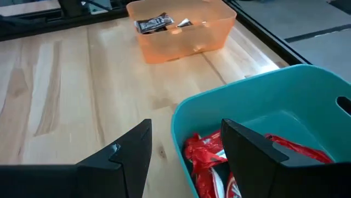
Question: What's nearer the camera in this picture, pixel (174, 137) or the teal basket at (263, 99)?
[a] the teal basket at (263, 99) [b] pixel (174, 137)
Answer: [b] pixel (174, 137)

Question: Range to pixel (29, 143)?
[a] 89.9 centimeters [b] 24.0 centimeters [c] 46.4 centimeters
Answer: [b] 24.0 centimeters

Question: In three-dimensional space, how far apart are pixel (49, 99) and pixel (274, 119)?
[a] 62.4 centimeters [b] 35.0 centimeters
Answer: [b] 35.0 centimeters

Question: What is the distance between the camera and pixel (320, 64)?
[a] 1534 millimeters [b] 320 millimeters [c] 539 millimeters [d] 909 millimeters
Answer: [a] 1534 millimeters

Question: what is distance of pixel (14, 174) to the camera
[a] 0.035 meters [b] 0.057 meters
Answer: [a] 0.035 meters

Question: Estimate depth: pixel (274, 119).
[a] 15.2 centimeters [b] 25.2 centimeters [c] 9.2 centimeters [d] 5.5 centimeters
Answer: [b] 25.2 centimeters

